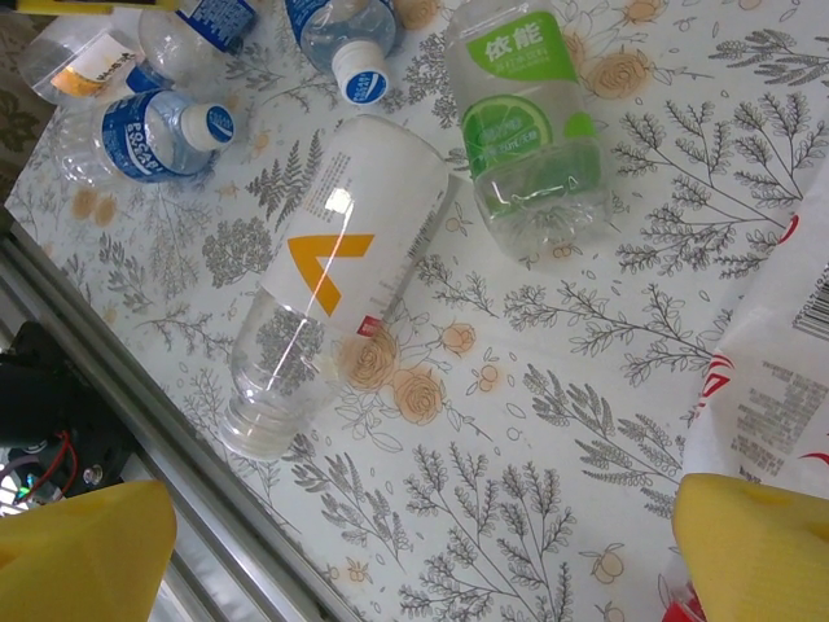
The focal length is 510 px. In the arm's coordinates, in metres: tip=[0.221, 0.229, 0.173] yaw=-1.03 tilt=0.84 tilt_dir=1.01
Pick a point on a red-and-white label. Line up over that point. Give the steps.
Red-and-white label: at (777, 376)
Where the gripper would land: (579, 473)
Gap right in the image ≈ 0.080 m
Gap up in the image ≈ 0.034 m
Image right, in the arm's axes = (cos(yaw), sin(yaw)) = (cos(-1.03), sin(-1.03)) = (0.515, -0.857)
Image up, in the arm's axes = (-sin(yaw), cos(yaw)) = (0.857, 0.515)
Move = gap right · image right + gap up · image up = 0.080 · (0.515, -0.857) + 0.034 · (0.857, 0.515) = (0.070, -0.051) m
Goal = tip + move = (0.221, 0.229) + (0.070, -0.051) = (0.291, 0.178) m
Length of the move = √(0.070² + (-0.051)²) = 0.087 m
Lined up before the move (within 0.02 m)? 0.087 ≥ 0.02, so no
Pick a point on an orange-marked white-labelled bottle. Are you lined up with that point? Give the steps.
Orange-marked white-labelled bottle: at (343, 253)
Where the gripper would land: (579, 473)
Gap right in the image ≈ -0.087 m
Gap up in the image ≈ 0.102 m
Image right, in the arm's axes = (cos(yaw), sin(yaw)) = (cos(-1.03), sin(-1.03)) = (0.515, -0.857)
Image up, in the arm's axes = (-sin(yaw), cos(yaw)) = (0.857, 0.515)
Move = gap right · image right + gap up · image up = -0.087 · (0.515, -0.857) + 0.102 · (0.857, 0.515) = (0.043, 0.127) m
Goal = tip + move = (0.221, 0.229) + (0.043, 0.127) = (0.264, 0.356) m
Length of the move = √(0.043² + 0.127²) = 0.134 m
Lined up (within 0.02 m)? 0.134 ≥ 0.02, so no
